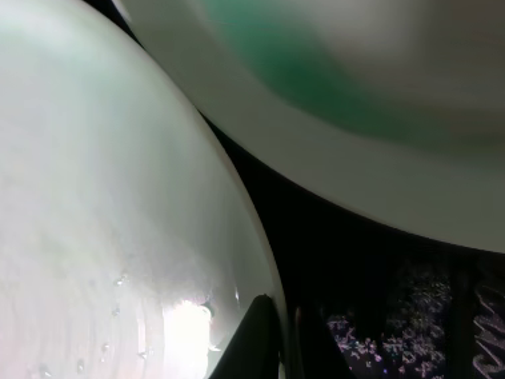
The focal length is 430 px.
Q1. Give the distance from the end effector fingertips to the white plate at column 56, row 223. Answer in millimetres. Roughly is fine. Reply in plain English.
A1. 63 millimeters, roughly.

